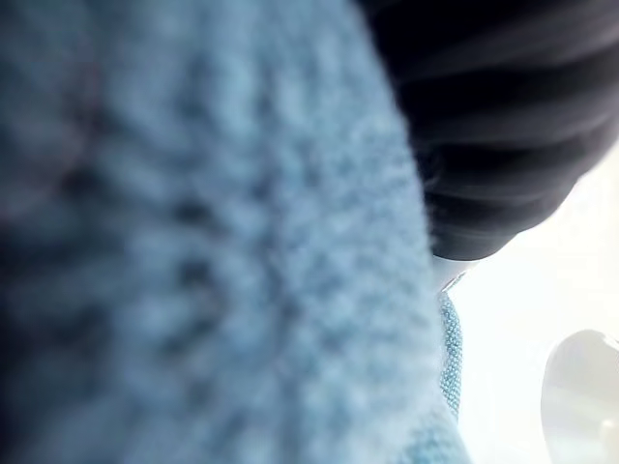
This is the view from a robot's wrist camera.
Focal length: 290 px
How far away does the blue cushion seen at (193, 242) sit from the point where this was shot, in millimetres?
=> 79 mm
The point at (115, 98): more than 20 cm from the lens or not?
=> no
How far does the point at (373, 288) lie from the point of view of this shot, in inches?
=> 2.1 in
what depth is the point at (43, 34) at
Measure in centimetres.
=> 3.0 cm
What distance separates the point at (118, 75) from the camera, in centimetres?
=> 5.1 cm
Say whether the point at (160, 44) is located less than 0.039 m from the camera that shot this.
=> no
